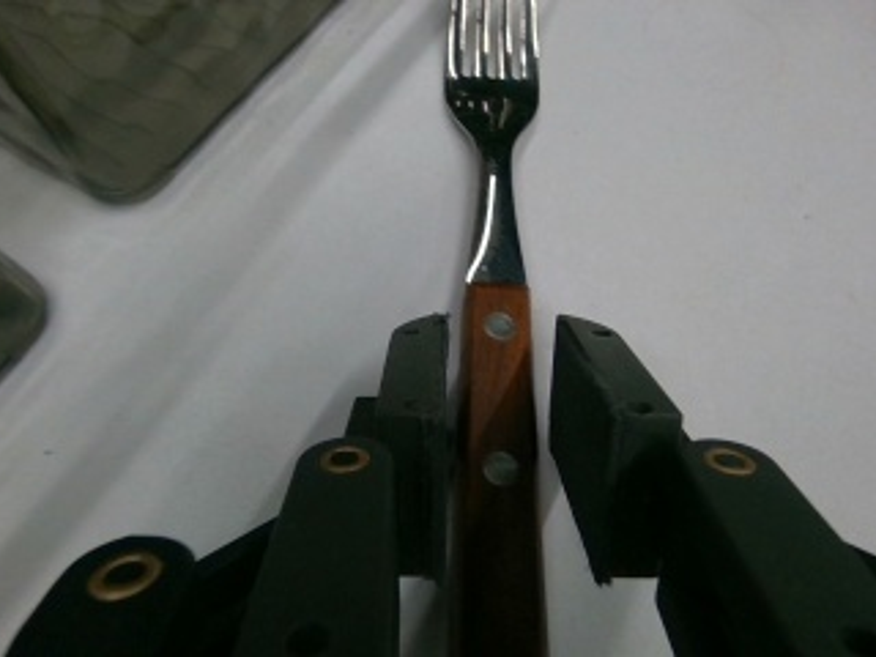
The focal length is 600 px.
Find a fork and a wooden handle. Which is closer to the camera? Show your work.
Fork: at (491, 61), depth ≈ 15.4 cm
Wooden handle: at (499, 532), depth ≈ 8.3 cm
Comparison: 8.3 < 15.4
Closer: wooden handle
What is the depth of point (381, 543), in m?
0.055
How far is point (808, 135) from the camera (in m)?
0.150
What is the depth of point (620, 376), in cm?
7.8
